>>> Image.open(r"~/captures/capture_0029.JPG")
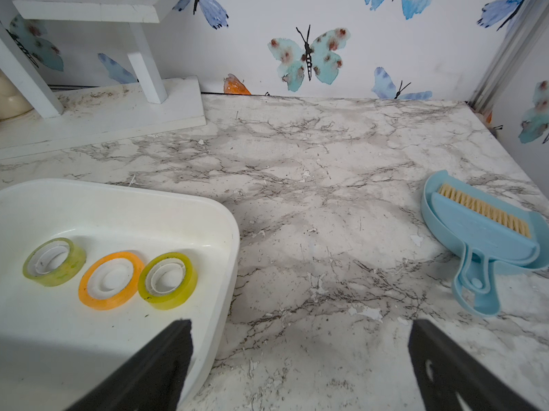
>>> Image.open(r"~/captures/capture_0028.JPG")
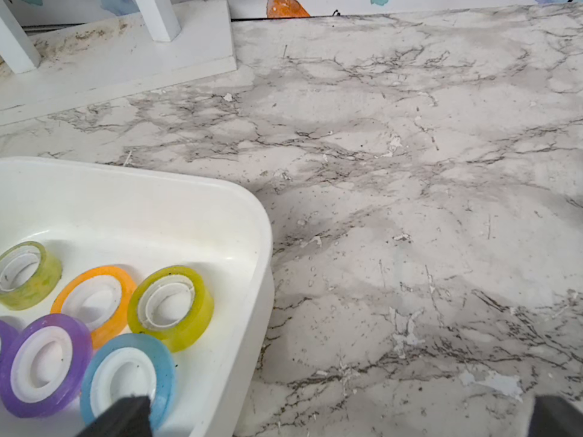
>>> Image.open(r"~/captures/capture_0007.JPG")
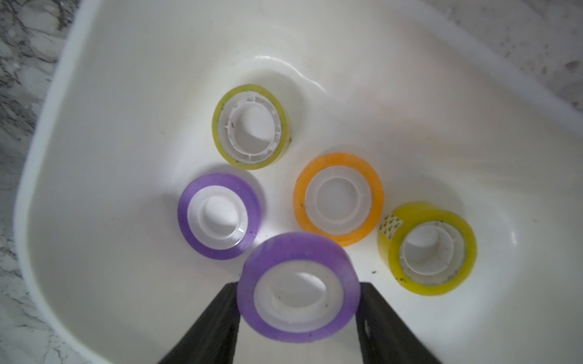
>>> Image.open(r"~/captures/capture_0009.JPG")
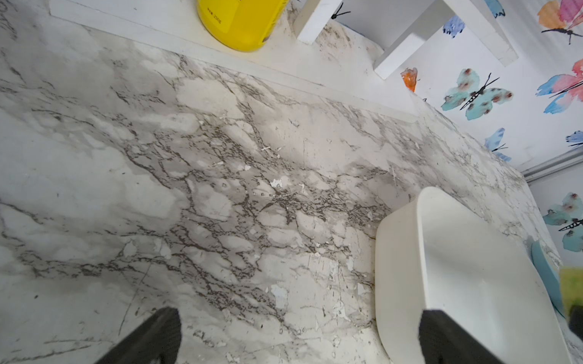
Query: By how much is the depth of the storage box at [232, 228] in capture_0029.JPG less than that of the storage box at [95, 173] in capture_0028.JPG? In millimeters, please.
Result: 77 millimetres
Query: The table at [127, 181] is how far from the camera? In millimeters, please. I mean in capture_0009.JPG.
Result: 173 millimetres
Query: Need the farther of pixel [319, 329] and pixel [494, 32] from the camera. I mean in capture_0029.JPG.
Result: Pixel [494, 32]
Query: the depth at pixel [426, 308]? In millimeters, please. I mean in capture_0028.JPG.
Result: 246 millimetres
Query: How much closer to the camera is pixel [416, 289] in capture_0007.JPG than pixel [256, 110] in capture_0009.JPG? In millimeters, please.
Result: 139 millimetres
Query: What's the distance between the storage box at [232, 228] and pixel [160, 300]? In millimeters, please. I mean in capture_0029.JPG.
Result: 89 millimetres
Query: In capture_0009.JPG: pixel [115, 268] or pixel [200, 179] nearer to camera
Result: Pixel [115, 268]
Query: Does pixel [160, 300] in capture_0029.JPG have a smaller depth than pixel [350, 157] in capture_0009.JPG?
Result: Yes
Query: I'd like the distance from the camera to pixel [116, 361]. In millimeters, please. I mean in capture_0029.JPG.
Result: 205 millimetres
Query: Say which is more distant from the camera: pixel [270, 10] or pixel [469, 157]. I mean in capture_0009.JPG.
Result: Pixel [469, 157]
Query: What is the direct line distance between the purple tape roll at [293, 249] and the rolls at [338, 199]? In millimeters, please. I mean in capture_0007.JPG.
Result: 58 millimetres
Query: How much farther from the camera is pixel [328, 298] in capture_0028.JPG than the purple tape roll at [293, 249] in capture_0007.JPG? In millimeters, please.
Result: 183 millimetres
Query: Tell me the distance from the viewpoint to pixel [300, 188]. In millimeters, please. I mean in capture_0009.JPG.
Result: 249 millimetres
